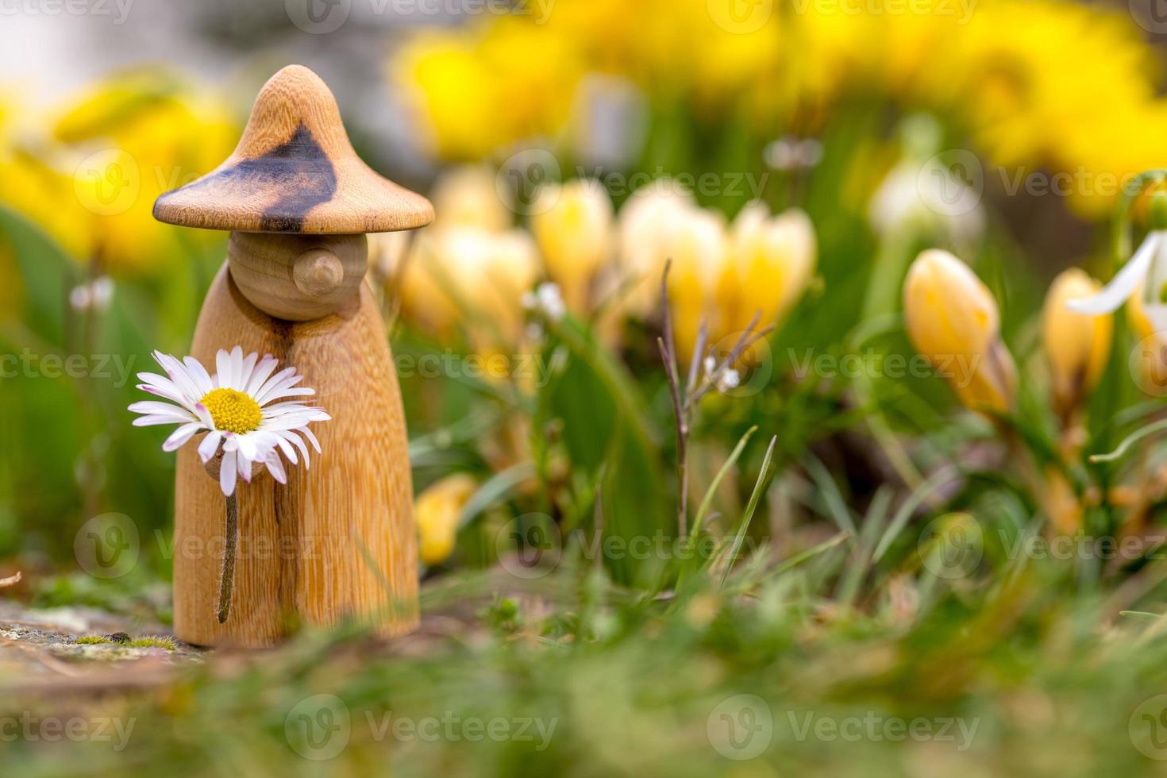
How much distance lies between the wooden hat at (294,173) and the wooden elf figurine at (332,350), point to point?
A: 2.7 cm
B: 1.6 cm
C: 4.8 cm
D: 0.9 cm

A

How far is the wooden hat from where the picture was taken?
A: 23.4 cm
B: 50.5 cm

A

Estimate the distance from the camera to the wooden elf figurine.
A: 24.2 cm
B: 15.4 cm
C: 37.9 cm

A

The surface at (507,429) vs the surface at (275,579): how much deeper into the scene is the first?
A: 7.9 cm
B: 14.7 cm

A

